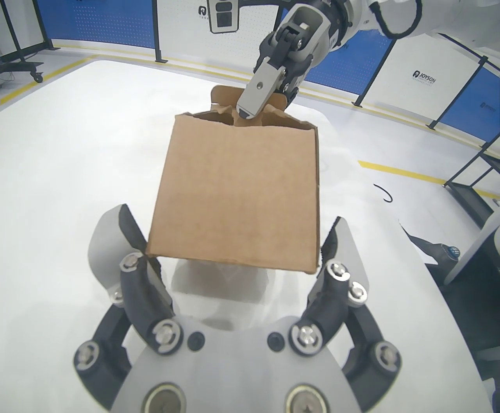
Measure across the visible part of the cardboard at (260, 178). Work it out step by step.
Physical span: about 8.2 cm
Edge pixels: (164, 168), (318, 185)
Apparent span = sqrt((318 - 164)^2 + (185 - 168)^2) = 155 px
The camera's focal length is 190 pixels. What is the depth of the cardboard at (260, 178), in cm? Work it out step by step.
Depth = focal length * physical span / apparent span = 190 * 8.2 / 155 = 10.1 cm
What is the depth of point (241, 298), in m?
0.149
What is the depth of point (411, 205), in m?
1.348
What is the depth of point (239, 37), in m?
2.239
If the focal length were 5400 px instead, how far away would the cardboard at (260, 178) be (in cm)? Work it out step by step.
Depth = focal length * physical span / apparent span = 5400 * 8.2 / 155 = 285.7 cm
